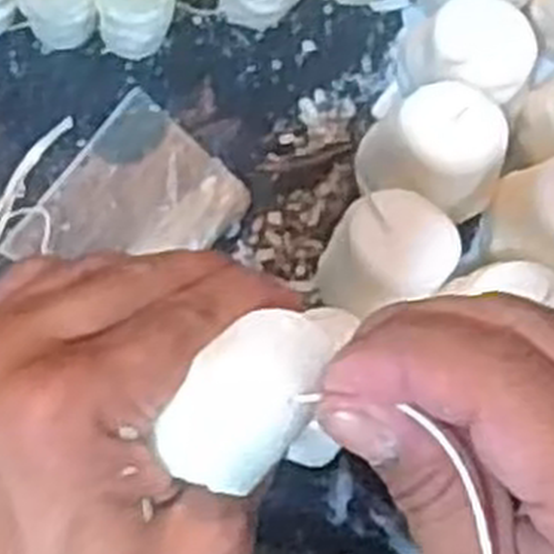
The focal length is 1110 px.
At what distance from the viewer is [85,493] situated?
0.24 m

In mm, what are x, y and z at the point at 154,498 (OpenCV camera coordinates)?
(-28, 50, 259)

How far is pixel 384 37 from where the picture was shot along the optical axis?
77.2cm

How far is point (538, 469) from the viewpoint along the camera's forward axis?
22.2 cm

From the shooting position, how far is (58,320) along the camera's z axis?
263 mm

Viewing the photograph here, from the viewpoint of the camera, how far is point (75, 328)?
0.26m

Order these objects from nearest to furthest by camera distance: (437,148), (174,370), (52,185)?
(174,370) → (437,148) → (52,185)

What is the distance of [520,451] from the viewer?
223 mm

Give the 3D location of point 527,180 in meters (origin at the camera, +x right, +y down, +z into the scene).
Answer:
(0.148, -0.057, 0.661)

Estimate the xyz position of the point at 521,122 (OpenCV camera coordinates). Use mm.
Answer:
(159, -100, 719)

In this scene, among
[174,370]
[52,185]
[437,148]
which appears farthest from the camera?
[52,185]

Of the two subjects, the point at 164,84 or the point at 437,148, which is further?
the point at 164,84

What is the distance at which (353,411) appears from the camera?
0.822 feet

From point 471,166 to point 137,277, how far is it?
1.304 feet

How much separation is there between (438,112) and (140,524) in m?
0.44

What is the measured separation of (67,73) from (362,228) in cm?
24.7

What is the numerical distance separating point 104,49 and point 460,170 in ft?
0.86

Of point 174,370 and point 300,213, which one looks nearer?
point 174,370

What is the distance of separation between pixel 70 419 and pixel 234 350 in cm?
4.6

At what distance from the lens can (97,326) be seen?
26.5cm

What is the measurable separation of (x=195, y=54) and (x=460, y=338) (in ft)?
1.83

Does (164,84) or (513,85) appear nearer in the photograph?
(513,85)

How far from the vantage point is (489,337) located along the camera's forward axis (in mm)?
235
